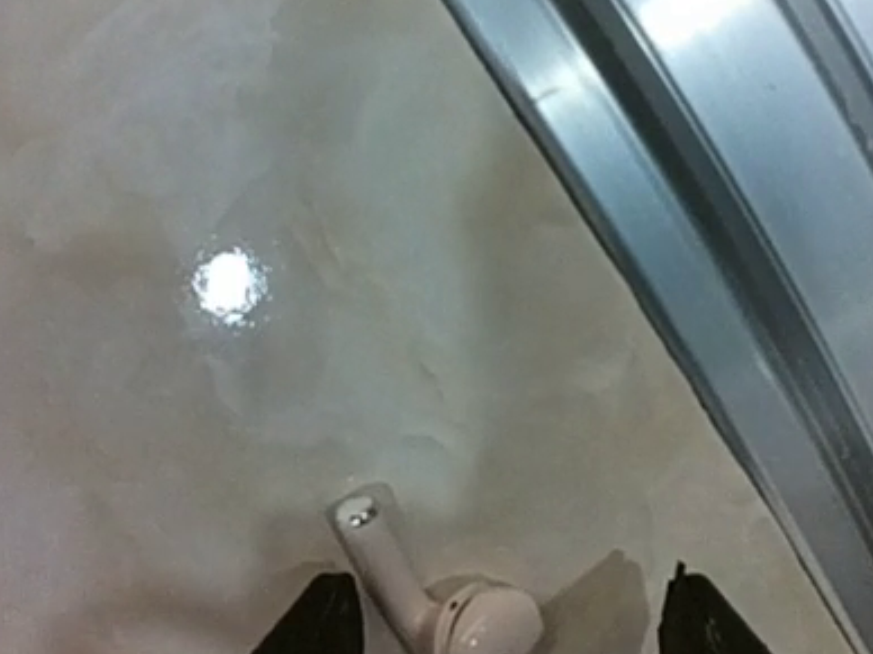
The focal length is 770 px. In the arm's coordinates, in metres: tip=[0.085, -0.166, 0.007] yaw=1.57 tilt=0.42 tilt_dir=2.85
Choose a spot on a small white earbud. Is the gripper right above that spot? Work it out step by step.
Small white earbud: pixel (473, 634)
Where the gripper would land: (505, 591)
Gap right in the picture ≈ -0.005 m
Gap up in the picture ≈ -0.007 m
Picture right, in the arm's axes = (cos(yaw), sin(yaw)) = (cos(1.57), sin(1.57)) = (0.001, 1.000)
Picture up, in the arm's axes = (-sin(yaw), cos(yaw)) = (-1.000, 0.001)
Move = gap right × picture right + gap up × picture up = -0.005 × (0.001, 1.000) + (-0.007) × (-1.000, 0.001) = (0.007, -0.005) m
Goal = tip + move = (0.085, -0.166) + (0.007, -0.005) = (0.092, -0.171) m
Length of the move = √(0.007² + (-0.005)²) = 0.009 m
Lined up (within 0.02 m)? 0.009 < 0.02, so yes
